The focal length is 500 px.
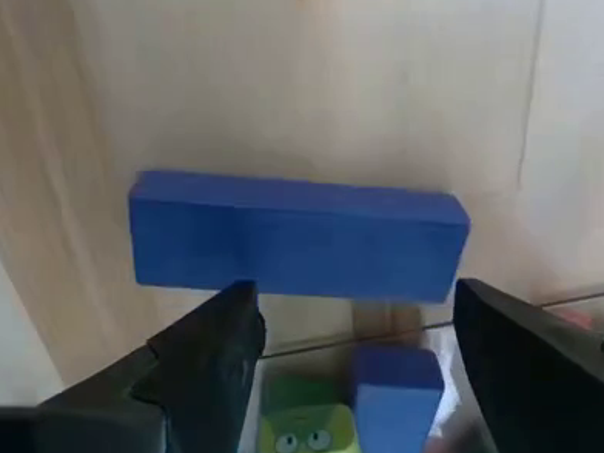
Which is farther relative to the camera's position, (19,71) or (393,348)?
(393,348)

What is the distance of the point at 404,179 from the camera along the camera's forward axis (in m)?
0.121

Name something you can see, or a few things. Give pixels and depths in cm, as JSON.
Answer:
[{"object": "green block", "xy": [308, 438], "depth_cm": 13.6}, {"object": "blue bar", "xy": [296, 238], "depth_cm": 11.2}, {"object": "blue block", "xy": [393, 398], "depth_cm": 13.5}]

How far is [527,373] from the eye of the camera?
7.8cm

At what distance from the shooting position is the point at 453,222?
4.38 inches

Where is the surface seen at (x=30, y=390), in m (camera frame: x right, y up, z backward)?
(-0.085, -0.051, -0.159)

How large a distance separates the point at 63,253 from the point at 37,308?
0.022 meters

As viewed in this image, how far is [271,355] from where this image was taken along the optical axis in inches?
5.98

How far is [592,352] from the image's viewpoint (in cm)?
7.2

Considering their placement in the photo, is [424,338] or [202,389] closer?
[202,389]

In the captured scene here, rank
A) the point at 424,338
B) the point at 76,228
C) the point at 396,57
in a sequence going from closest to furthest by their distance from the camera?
the point at 396,57 < the point at 76,228 < the point at 424,338

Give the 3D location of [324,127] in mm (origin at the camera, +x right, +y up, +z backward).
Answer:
(5, 23, -114)

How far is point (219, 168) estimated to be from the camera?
0.119 meters

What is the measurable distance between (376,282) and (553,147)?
0.053 metres

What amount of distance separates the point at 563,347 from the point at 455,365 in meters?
0.084

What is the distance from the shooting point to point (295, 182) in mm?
121

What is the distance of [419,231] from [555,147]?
1.57 inches

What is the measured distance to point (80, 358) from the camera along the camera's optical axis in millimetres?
152
